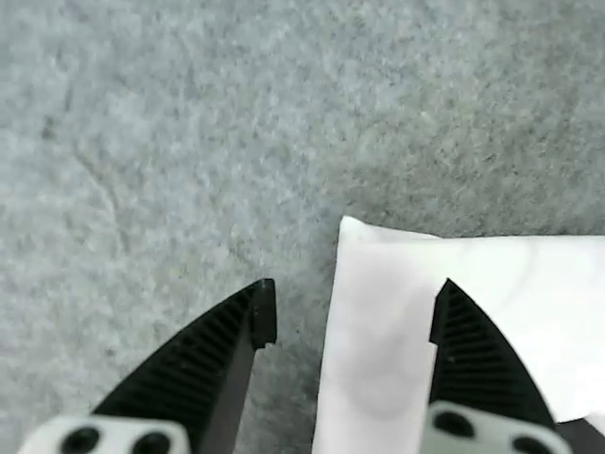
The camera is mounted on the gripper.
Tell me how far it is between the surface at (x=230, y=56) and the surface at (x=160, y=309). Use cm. Close to 9.6 cm.
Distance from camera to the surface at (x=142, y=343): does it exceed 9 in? no
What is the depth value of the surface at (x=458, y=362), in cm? It's about 9.1 cm away.
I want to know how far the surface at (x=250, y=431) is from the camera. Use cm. That's 19.2 cm.
